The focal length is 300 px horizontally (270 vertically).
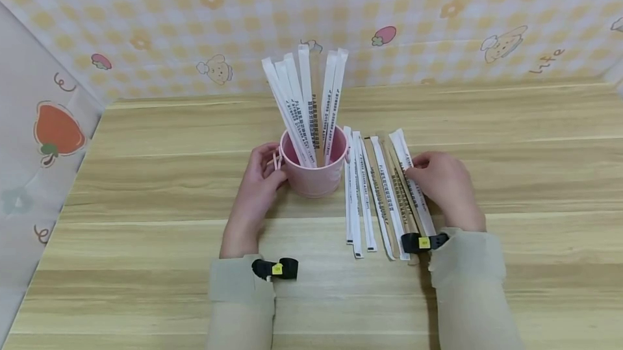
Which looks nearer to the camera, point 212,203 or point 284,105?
point 284,105

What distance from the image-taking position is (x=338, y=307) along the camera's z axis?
0.414m

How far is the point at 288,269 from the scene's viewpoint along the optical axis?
0.434 metres

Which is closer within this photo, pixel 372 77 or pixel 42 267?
pixel 42 267

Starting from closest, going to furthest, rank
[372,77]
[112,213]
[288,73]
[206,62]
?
[288,73]
[112,213]
[206,62]
[372,77]

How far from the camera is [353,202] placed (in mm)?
490

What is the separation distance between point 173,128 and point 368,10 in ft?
1.345

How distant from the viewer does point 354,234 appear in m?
0.462

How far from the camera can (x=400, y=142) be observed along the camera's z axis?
1.759 ft

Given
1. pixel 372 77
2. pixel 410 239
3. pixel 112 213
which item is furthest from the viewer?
pixel 372 77

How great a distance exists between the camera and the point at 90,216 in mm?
479

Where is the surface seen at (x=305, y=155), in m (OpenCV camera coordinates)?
(-0.010, -0.032, 0.450)

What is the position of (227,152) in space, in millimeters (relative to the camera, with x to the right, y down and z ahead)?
(-154, -45, 542)

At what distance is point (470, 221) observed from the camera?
384mm

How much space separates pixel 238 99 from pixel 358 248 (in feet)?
1.358

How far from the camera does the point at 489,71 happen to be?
0.599 m

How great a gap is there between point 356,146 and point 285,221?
19.4cm

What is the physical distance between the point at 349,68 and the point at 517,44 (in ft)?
0.946

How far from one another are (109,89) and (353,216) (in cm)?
55.1

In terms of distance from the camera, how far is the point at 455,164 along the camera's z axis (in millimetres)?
431

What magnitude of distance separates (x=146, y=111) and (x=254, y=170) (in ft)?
1.098

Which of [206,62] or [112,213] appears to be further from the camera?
[206,62]

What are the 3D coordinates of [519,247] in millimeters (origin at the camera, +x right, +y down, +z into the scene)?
(294, 113, 461)
